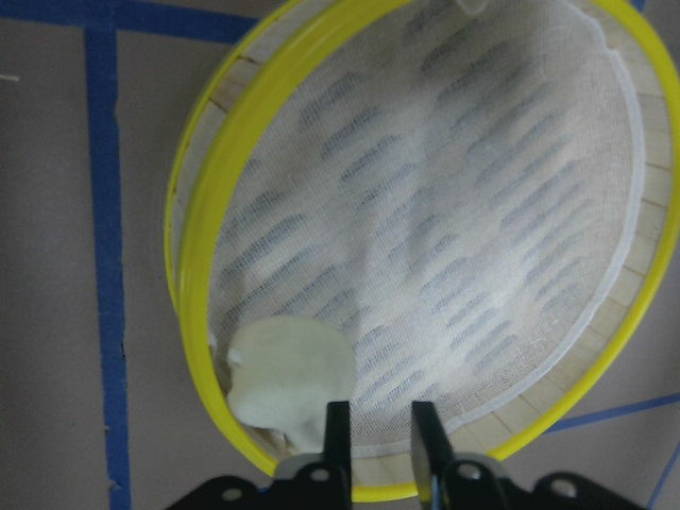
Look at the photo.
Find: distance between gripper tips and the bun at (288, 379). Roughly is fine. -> approx. 2 in
